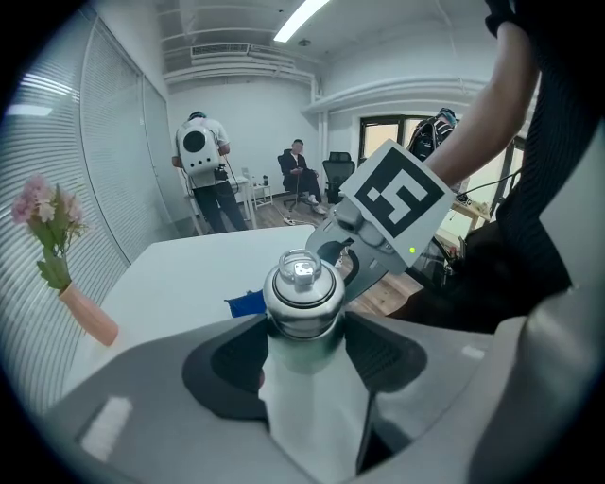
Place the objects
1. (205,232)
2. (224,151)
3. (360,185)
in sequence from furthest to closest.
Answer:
(205,232)
(224,151)
(360,185)

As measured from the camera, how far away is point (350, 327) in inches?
3.13

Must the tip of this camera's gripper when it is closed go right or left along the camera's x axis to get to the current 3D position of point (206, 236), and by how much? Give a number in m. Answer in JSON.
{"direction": "left", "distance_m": 0.311}

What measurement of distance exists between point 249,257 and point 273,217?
6.871 ft

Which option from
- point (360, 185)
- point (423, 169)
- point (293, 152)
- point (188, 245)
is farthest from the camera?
point (293, 152)

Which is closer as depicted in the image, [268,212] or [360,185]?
[360,185]

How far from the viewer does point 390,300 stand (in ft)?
3.16

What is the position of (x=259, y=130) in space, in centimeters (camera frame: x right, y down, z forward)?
(-79.6, -201.3, 208.9)

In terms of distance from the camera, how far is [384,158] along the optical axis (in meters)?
0.09

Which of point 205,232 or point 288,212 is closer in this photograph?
point 205,232

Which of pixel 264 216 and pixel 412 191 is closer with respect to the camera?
pixel 412 191

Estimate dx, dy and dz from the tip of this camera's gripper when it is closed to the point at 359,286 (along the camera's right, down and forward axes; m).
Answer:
(0.053, -0.005, 0.036)

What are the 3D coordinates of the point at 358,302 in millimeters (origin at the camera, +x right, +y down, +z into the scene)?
(412, 444, 985)

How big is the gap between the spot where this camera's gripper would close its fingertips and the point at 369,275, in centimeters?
7.0

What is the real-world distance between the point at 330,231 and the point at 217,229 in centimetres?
159.2

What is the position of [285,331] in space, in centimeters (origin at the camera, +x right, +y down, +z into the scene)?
(-1.2, 5.4, 7.8)

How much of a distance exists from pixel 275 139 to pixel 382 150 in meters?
2.98

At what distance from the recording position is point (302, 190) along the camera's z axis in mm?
2430

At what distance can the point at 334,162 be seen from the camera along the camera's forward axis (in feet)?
5.67

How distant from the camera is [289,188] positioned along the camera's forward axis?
95.87 inches

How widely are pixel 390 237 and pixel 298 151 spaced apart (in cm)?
256.6

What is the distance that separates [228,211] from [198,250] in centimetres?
121.4

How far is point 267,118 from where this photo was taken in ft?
6.64

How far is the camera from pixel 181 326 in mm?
163

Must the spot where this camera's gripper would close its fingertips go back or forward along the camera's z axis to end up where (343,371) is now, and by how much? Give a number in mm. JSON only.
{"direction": "forward", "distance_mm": 24}

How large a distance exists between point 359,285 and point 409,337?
0.10 meters

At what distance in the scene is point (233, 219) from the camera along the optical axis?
145.8 centimetres
